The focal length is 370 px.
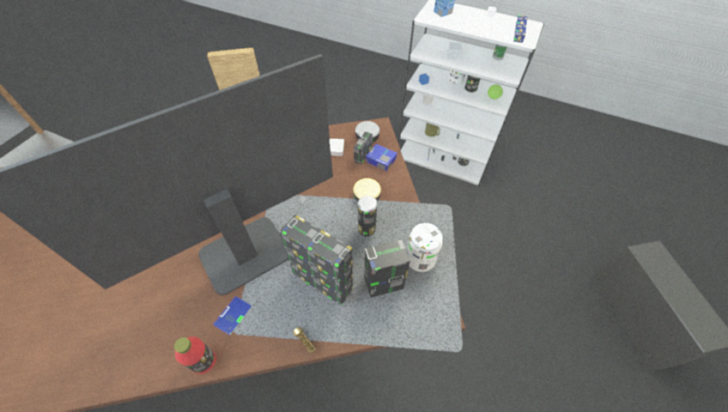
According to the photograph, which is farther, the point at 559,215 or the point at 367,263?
the point at 559,215

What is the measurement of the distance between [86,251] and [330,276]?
1.603ft

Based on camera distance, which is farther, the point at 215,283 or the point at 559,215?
the point at 559,215

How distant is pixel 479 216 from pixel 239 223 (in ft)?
5.547

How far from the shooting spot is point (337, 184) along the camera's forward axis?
1.199m

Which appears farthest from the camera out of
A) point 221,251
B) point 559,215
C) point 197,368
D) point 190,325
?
point 559,215

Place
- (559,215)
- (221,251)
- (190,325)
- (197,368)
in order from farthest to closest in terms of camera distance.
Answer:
(559,215)
(221,251)
(190,325)
(197,368)

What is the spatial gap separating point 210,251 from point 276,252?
0.182 meters

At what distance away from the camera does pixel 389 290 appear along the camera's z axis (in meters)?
0.967

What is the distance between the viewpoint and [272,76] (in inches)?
27.51

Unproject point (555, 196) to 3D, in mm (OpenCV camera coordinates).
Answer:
(1212, -63, 2354)

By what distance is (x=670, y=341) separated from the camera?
1.610 m

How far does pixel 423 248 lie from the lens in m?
0.922

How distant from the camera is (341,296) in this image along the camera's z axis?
36.08 inches

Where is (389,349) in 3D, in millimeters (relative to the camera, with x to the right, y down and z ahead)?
(122, 692, 1785)

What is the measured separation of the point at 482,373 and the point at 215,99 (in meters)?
1.654

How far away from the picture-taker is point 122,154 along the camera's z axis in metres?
0.634

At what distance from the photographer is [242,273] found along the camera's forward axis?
0.999m

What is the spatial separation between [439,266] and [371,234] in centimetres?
21.3

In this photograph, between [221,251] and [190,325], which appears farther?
[221,251]

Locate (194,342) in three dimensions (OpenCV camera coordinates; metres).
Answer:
(-0.364, 0.292, 0.795)

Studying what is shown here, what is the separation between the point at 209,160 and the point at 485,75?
1515 millimetres

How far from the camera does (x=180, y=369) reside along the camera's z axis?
86.4 centimetres
